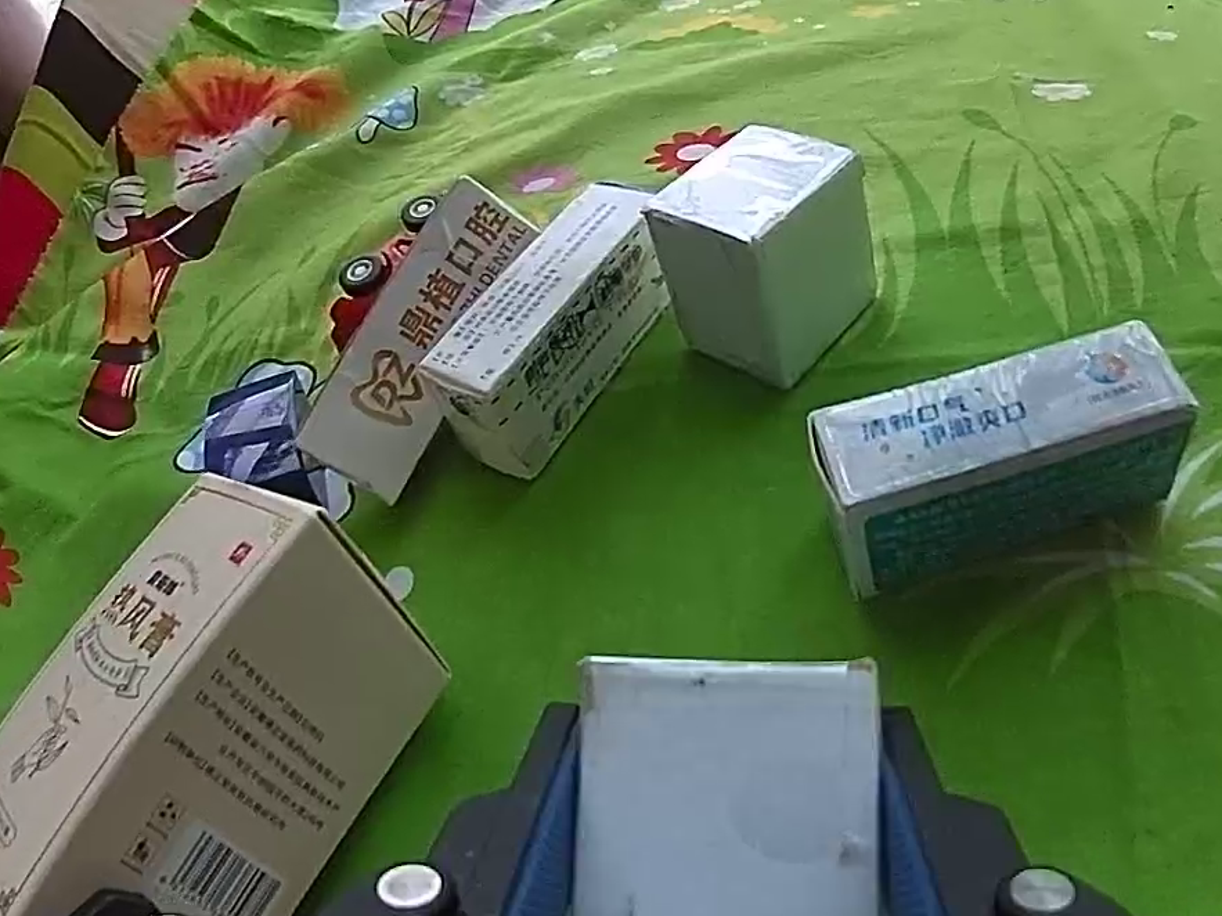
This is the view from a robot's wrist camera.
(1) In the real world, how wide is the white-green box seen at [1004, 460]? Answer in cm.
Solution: 3.4
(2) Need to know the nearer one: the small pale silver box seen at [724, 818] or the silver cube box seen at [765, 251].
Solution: small pale silver box
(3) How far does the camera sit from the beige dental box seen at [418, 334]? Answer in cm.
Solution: 19.4
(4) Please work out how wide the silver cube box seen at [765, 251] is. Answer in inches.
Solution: 2.0
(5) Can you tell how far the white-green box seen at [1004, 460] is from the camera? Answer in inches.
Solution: 5.5
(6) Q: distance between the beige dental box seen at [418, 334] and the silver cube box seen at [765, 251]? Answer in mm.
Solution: 87
